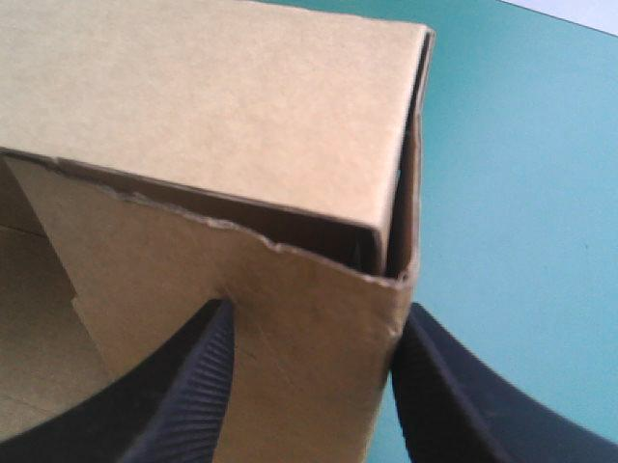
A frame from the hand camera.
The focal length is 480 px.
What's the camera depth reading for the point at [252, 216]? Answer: 0.105 m.
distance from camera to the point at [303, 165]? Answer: The depth is 0.108 m.
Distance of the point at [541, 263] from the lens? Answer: Estimated at 0.298 m.
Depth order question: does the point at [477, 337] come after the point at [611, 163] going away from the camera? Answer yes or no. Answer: No
